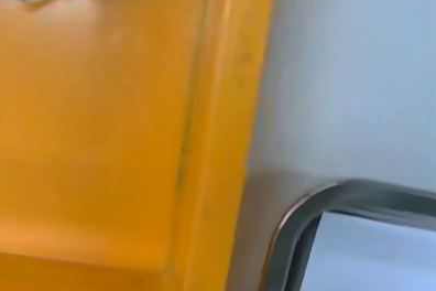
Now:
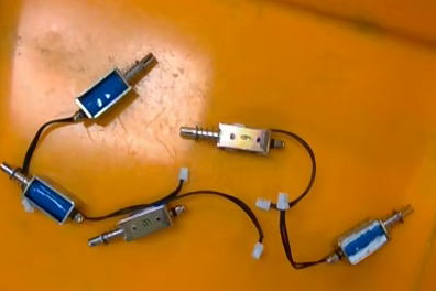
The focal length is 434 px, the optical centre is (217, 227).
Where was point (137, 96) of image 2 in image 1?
out of view
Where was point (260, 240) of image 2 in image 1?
out of view
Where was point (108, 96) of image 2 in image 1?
out of view
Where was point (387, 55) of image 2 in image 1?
out of view
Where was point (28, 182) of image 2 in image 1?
out of view
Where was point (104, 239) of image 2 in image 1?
out of view
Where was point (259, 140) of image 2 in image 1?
out of view
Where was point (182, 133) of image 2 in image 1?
out of view
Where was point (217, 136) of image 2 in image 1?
out of view
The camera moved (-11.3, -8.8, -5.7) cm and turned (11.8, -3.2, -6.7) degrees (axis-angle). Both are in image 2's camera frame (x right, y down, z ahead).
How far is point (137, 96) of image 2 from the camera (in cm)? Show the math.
In image 1: out of view, so can't triangulate
Depth by eye ≈ 25.7 cm
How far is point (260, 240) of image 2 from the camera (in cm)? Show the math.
In image 1: out of view, so can't triangulate
Depth by eye ≈ 26.2 cm
